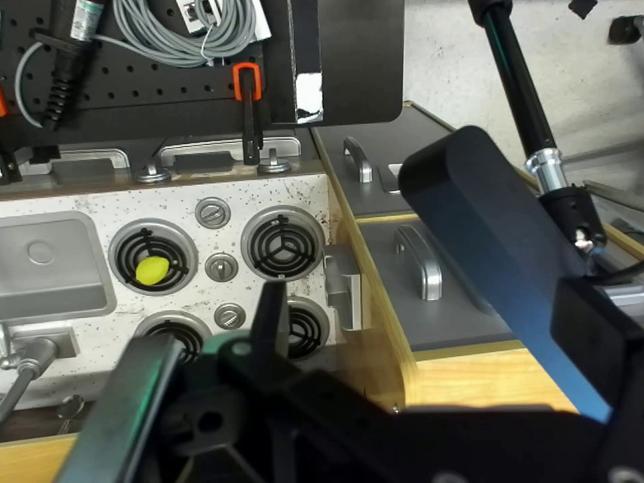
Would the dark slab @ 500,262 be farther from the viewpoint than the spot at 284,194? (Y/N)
N

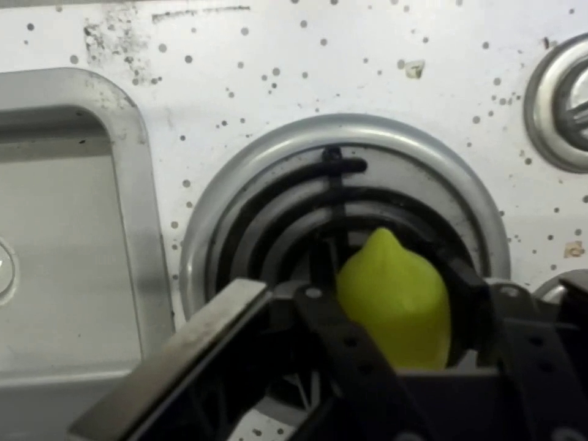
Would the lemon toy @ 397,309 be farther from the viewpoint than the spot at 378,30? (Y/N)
N

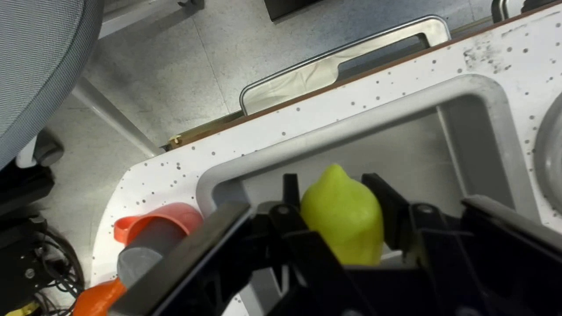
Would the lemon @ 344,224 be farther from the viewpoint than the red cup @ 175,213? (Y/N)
N

